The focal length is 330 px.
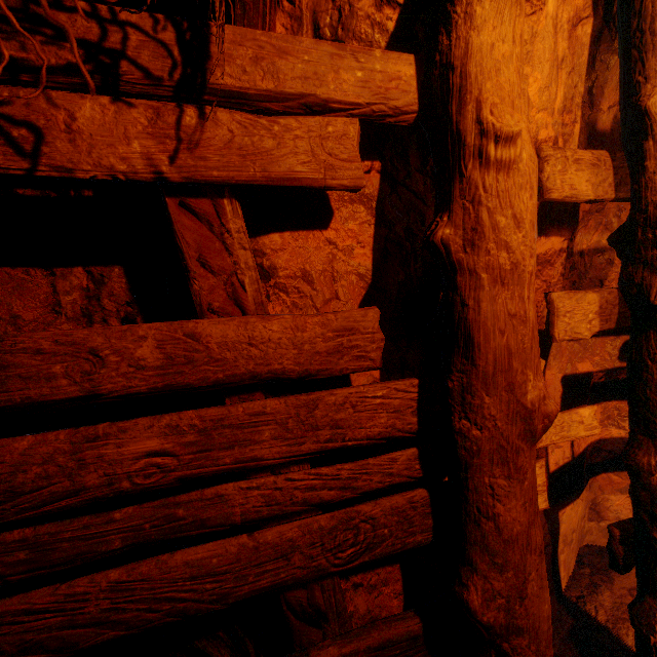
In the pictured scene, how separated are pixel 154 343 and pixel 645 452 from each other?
2.27 metres

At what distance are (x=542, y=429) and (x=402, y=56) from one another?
151 centimetres

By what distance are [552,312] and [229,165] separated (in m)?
1.63

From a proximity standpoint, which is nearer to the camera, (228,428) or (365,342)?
(228,428)

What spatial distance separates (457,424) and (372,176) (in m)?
1.14

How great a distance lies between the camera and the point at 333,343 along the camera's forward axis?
1.24 metres

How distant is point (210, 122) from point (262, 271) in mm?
557

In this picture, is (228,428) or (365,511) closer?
(228,428)

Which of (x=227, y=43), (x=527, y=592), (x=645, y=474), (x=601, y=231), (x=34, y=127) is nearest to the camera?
(x=34, y=127)

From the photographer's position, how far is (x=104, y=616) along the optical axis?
1.06 meters

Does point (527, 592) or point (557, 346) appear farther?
point (557, 346)

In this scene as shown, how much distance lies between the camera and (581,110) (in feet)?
6.17

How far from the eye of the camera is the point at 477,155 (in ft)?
3.58

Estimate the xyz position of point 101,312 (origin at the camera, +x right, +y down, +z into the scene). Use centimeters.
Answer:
(-98, -7, 142)

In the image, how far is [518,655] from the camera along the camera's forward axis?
1.21m

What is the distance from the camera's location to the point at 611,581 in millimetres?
2486

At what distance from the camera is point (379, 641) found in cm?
134

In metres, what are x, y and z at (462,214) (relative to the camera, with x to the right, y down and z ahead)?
(0.46, -0.40, 1.14)

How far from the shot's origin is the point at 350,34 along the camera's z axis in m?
1.43

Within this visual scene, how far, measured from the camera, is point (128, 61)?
1016 mm

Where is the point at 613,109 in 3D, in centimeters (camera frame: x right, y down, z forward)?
(170, -131, 196)

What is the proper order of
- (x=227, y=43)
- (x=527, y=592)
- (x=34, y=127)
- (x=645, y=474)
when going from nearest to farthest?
(x=34, y=127) < (x=227, y=43) < (x=527, y=592) < (x=645, y=474)

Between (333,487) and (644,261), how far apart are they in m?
1.82
